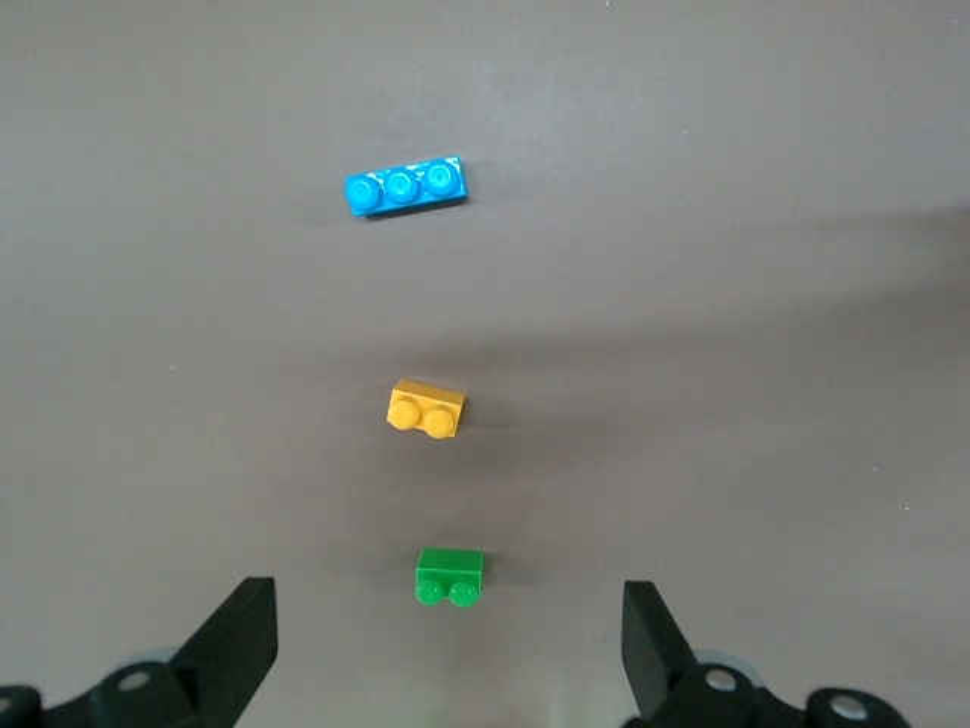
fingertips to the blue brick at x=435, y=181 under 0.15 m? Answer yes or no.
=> No
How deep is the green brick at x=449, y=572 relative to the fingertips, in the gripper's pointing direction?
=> 0.383 m
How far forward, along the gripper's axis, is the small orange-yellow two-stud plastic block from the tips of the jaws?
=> 0.350 m
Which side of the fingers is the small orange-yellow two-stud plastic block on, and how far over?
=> Left 0.045 m
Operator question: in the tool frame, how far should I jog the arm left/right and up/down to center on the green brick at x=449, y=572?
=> Left 0.029 m, down 0.165 m
